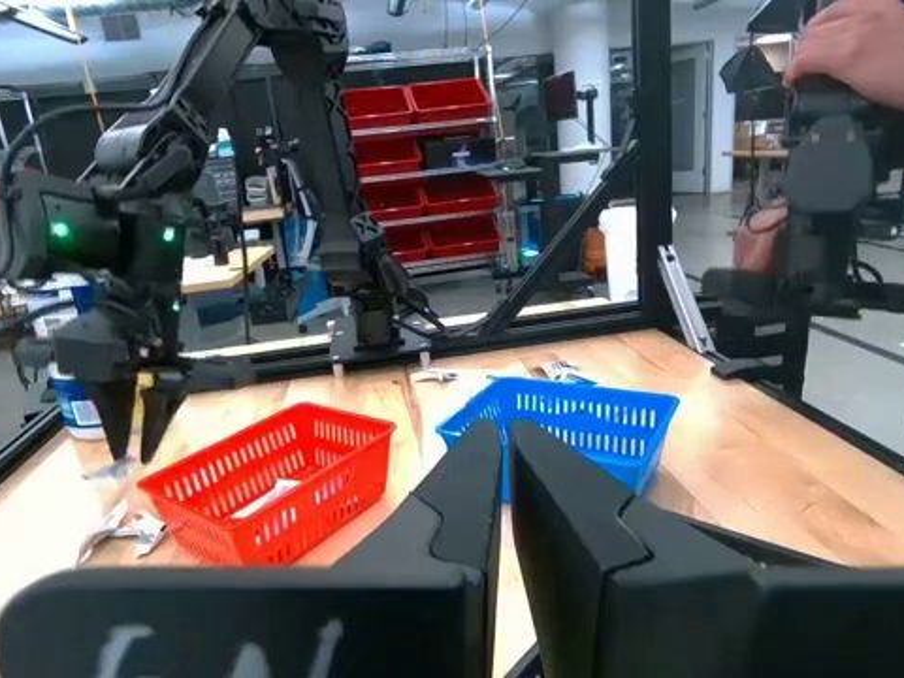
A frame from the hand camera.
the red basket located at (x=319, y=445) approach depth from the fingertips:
35 cm.
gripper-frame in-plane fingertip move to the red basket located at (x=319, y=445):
Left: 12 cm, then down: 20 cm.
